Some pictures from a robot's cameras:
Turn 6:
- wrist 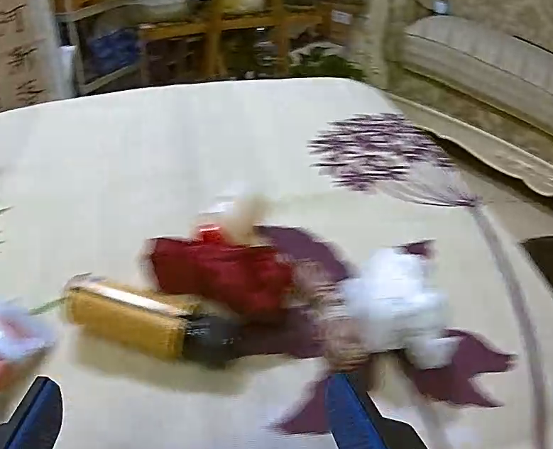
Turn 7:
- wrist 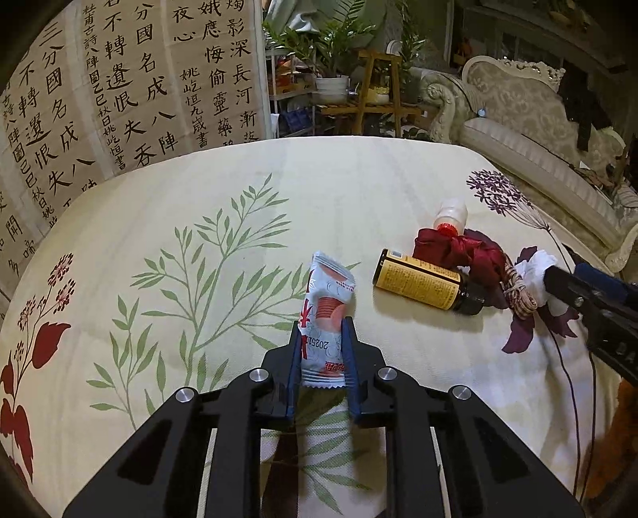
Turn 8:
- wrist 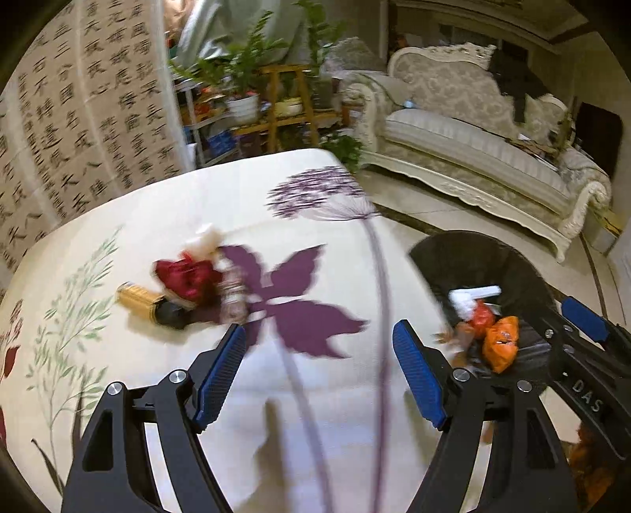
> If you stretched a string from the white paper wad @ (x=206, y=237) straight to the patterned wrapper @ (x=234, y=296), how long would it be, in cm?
About 7.2 cm.
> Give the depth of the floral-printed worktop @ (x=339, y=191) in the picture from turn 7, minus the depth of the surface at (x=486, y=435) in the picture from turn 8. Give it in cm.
12.7 cm.
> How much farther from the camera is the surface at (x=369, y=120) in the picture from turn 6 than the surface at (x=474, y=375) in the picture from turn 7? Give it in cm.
22.7 cm.
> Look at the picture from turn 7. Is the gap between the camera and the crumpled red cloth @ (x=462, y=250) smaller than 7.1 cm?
No.
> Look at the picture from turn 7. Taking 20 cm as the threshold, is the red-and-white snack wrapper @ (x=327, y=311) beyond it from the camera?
No.
